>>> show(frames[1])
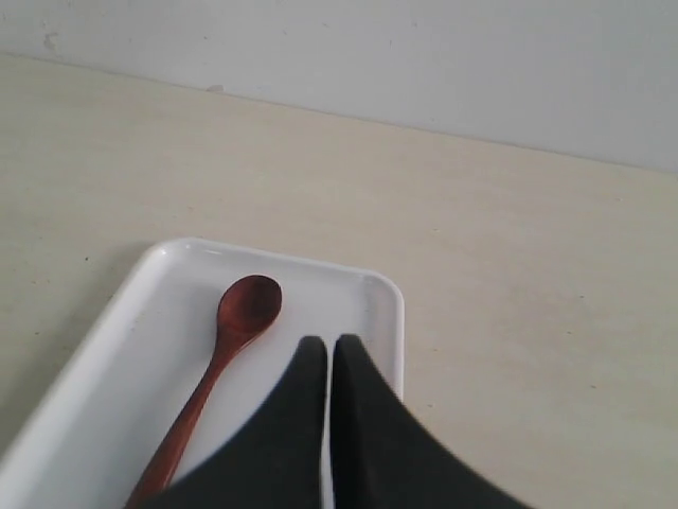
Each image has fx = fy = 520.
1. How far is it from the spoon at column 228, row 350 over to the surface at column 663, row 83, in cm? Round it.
55 cm
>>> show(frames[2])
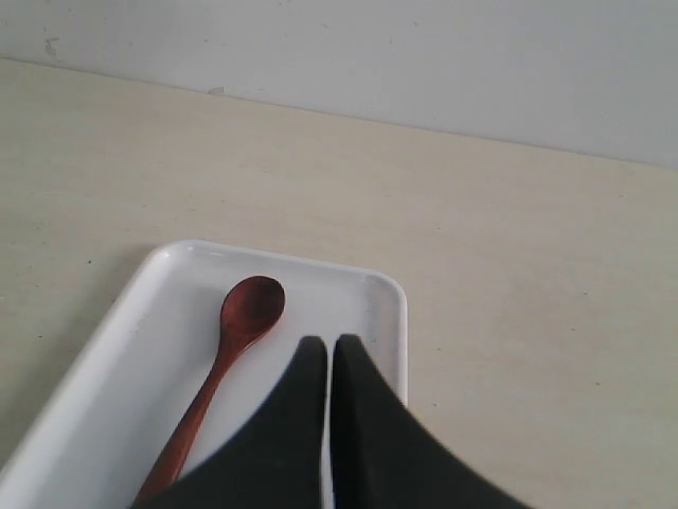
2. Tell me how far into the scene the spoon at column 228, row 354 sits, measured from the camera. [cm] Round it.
32 cm
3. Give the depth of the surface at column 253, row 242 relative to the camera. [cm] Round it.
43 cm
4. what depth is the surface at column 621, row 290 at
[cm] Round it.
43 cm
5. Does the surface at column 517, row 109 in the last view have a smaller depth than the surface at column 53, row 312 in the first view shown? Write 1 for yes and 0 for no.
0
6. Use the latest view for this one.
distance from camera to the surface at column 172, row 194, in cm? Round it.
47 cm
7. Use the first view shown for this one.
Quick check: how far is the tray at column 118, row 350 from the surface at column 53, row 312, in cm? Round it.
6 cm
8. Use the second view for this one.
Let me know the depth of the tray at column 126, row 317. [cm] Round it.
34 cm
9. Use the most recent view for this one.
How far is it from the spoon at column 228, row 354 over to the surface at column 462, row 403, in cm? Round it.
15 cm
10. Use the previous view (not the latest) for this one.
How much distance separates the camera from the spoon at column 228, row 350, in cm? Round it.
32 cm
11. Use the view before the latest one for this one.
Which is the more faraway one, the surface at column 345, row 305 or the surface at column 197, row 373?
the surface at column 345, row 305
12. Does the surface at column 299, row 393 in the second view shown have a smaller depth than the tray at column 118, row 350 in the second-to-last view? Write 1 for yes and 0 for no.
1
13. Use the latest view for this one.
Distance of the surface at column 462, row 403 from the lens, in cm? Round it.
32 cm
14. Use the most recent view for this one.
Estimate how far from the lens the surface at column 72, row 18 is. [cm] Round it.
63 cm
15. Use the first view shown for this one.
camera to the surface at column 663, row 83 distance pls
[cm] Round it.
58 cm
